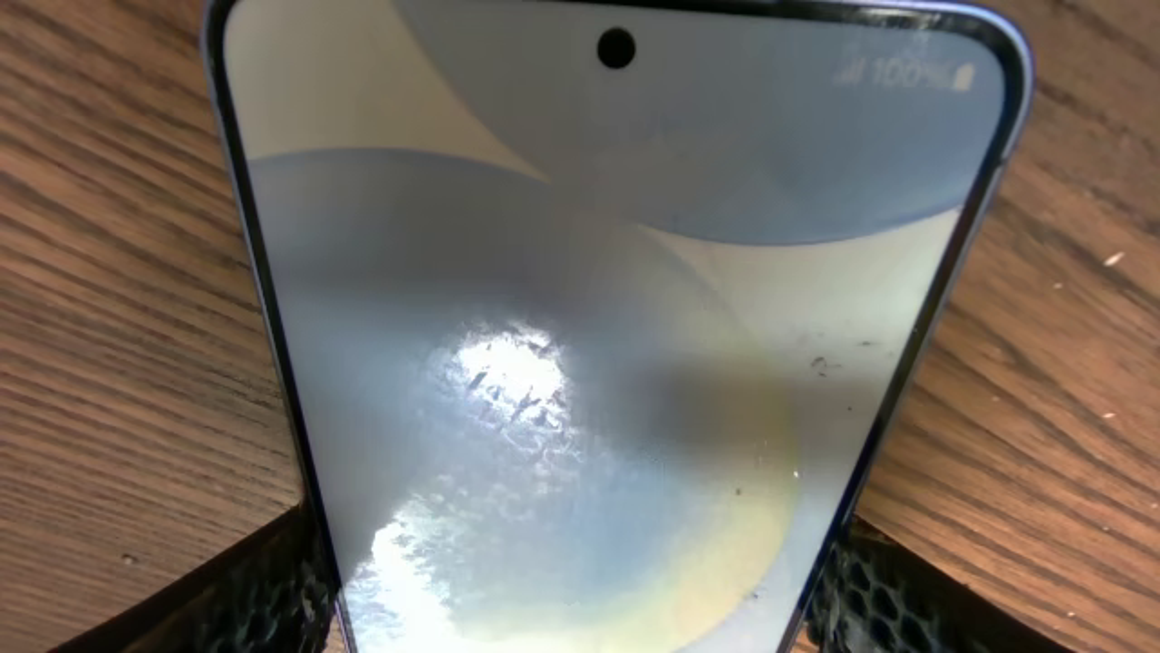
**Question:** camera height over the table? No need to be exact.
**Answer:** roughly 7cm

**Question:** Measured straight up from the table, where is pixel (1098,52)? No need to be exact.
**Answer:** roughly 0cm

